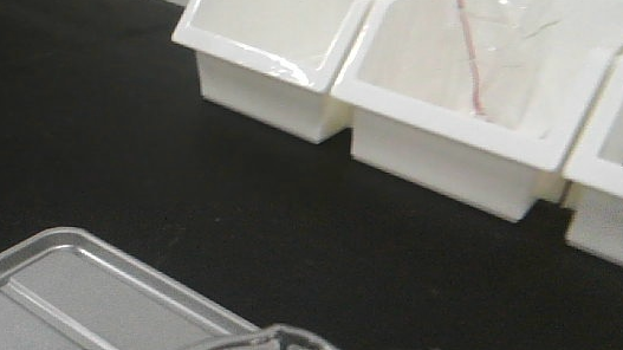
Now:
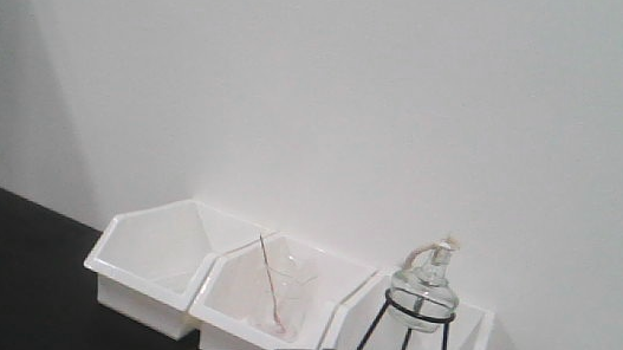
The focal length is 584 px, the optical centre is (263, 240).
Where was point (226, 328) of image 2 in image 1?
[395, 113]
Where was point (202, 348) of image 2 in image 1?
[357, 153]
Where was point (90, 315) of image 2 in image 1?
[191, 116]
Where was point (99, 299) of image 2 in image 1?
[204, 94]
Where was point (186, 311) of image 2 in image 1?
[326, 92]
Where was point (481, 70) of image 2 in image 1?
out of view
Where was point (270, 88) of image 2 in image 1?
out of view
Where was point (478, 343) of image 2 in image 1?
out of view
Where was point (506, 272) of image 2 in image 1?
out of view
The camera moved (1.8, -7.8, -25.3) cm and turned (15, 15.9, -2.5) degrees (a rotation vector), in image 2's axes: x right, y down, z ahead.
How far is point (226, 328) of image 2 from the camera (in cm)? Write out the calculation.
Match in image 1: (395, 113)
Lens distortion: small
Corrected for the turn = (395, 113) rotated by (-15, -15.9, 2.5) degrees = (231, 272)
Parallax in y = 272 − 328 = -56 px
Pixels from centre = 272 − 240 = 32 px
Depth = (focal length × move down − pixels from centre × move ahead) ÷ parallax = (584 × (-7.8) − 32 × (-25.3)) ÷ (-56) = (-4555.2 − (-809.6)) ÷ (-56) = -3745.6 ÷ (-56) = 66.9 cm
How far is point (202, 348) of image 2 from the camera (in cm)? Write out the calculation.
Match in image 1: (357, 153)
Lens distortion: small
Corrected for the turn = (357, 153) rotated by (-15, -15.9, 2.5) degrees = (193, 308)
Parallax in y = 308 − 348 = -40 px
Pixels from centre = 308 − 240 = 68 px
Depth = (focal length × move down − pixels from centre × move ahead) ÷ parallax = (584 × (-7.8) − 68 × (-25.3)) ÷ (-40) = (-4555.2 − (-1720.4)) ÷ (-40) = -2834.8 ÷ (-40) = 70.9 cm
